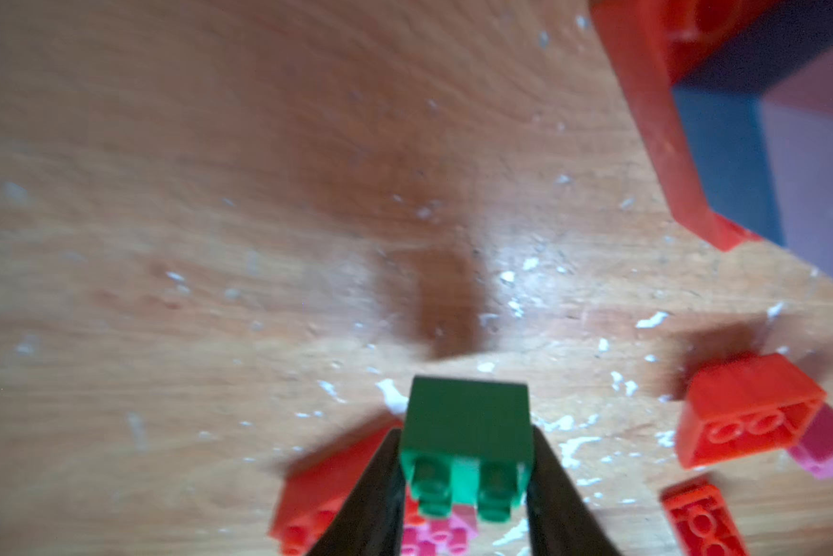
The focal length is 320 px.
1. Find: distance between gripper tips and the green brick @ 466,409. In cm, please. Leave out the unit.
1.5
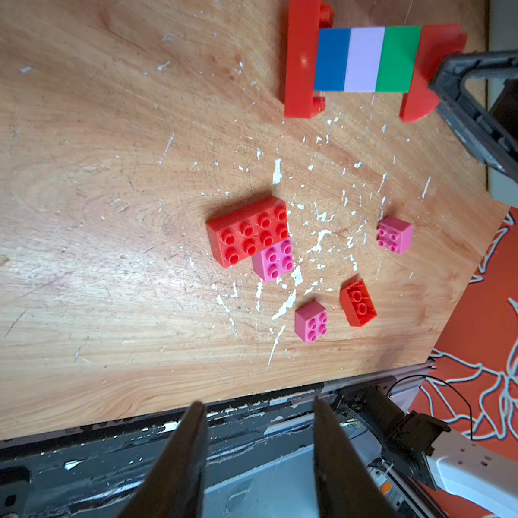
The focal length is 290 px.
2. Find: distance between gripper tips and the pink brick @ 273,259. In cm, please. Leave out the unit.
15.4
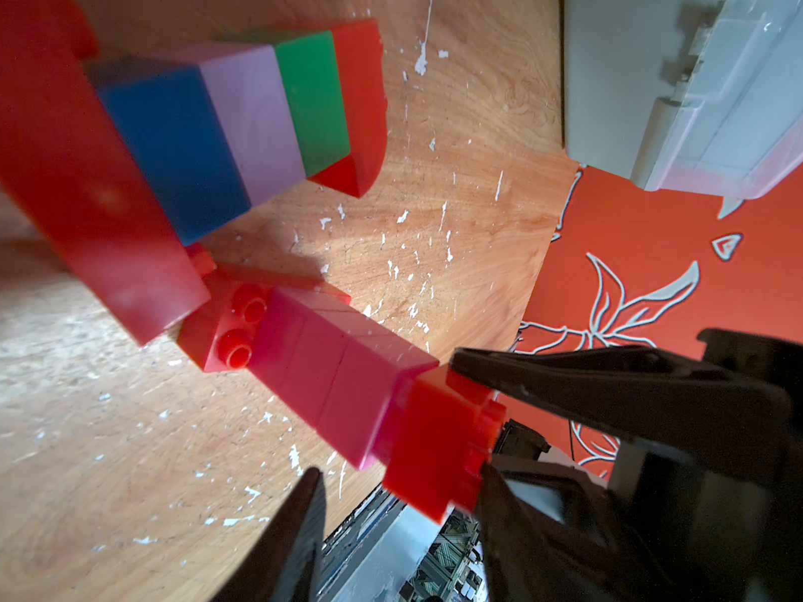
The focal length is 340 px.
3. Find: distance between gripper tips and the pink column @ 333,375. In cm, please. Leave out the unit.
3.3
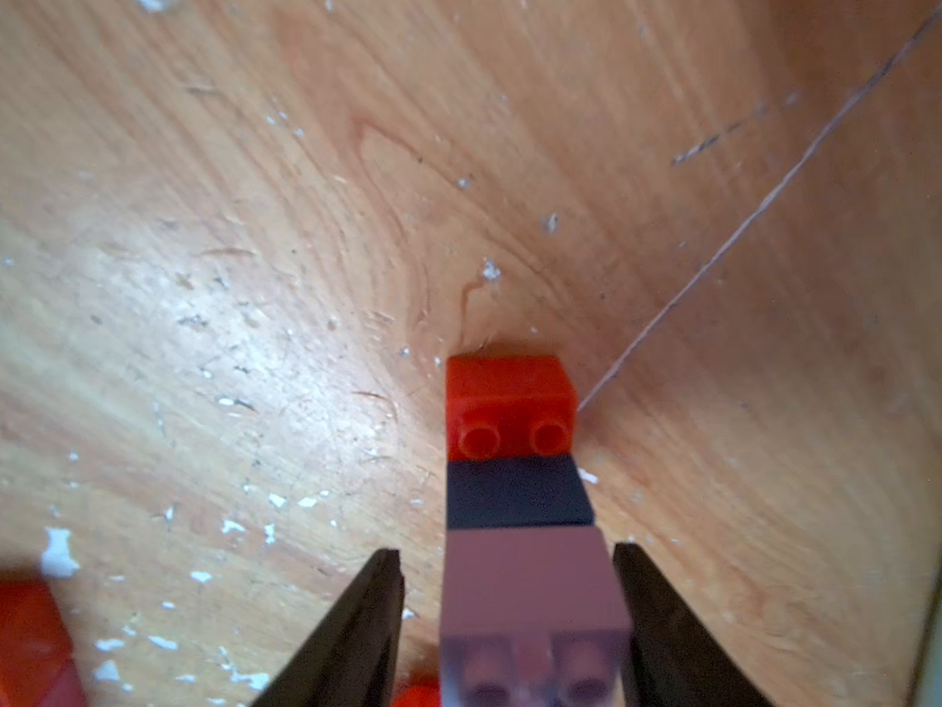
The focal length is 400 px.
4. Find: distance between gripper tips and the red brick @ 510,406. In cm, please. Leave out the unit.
3.7
